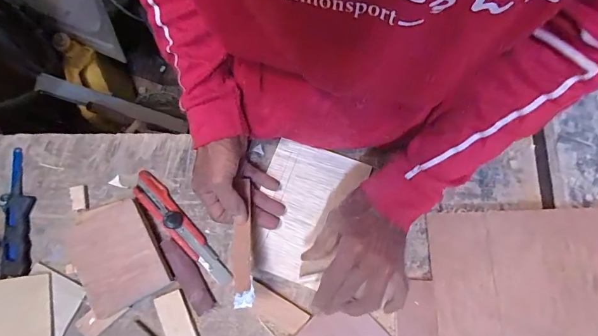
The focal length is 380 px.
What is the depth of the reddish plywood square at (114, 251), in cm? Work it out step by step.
Edges: (89, 210), (131, 305)
True size across the line of sight ≈ 12.3 cm
Size in pixels = sqrt((131 - 89)^2 + (305 - 210)^2) = 104 px
Distance from the camera = focal length * true size / size in pixels = 380 * 12.3 / 104 = 44.9 cm
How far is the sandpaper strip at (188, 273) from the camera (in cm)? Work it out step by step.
Edges: (169, 239), (207, 312)
True size across the line of sight ≈ 9.7 cm
Size in pixels = sqrt((207 - 169)^2 + (312 - 239)^2) = 82 px
Distance from the camera = focal length * true size / size in pixels = 380 * 9.7 / 82 = 45.0 cm
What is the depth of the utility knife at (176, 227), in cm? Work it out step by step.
Edges: (138, 173), (230, 284)
True size across the line of sight ≈ 17.6 cm
Size in pixels = sqrt((230 - 138)^2 + (284 - 173)^2) = 144 px
Distance from the camera = focal length * true size / size in pixels = 380 * 17.6 / 144 = 46.4 cm
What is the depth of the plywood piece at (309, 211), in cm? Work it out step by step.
Edges: (327, 150), (279, 278)
True size across the line of sight ≈ 16.9 cm
Size in pixels = sqrt((327 - 279)^2 + (278 - 150)^2) = 137 px
Distance from the camera = focal length * true size / size in pixels = 380 * 16.9 / 137 = 46.9 cm
